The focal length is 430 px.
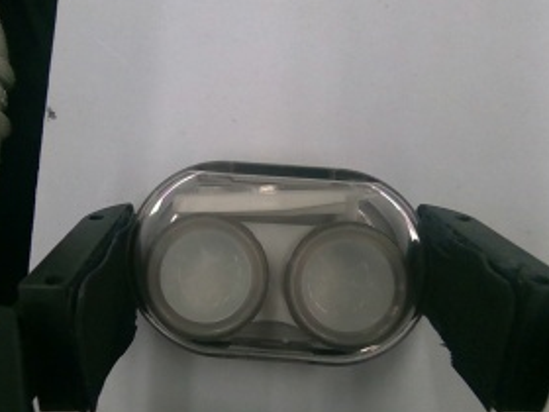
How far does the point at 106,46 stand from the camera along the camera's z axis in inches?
4.33

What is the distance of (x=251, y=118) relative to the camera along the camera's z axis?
0.363 feet

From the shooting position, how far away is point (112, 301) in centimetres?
7.4

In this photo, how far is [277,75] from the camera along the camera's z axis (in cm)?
11.2

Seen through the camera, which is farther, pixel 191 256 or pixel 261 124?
pixel 261 124

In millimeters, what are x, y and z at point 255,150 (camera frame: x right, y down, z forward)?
(-5, -14, 110)

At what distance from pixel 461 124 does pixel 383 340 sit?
62 millimetres

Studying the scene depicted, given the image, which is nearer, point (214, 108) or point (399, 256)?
point (399, 256)

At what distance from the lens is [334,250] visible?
80 mm

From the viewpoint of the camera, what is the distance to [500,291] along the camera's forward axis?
2.71 inches

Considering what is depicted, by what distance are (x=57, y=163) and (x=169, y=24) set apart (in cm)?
4.7

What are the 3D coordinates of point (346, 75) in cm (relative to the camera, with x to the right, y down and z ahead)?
(1.8, -3.4, 11.3)

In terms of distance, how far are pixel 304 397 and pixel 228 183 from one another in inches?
2.35

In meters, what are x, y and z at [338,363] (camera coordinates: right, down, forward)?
(0.012, 0.030, 0.084)

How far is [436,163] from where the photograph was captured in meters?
0.113

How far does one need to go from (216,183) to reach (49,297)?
1.45 inches

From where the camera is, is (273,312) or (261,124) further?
(261,124)

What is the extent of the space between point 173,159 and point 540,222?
0.094m

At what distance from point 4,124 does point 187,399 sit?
114mm

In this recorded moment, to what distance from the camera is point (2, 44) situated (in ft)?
0.499

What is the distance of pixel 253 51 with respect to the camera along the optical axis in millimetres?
112
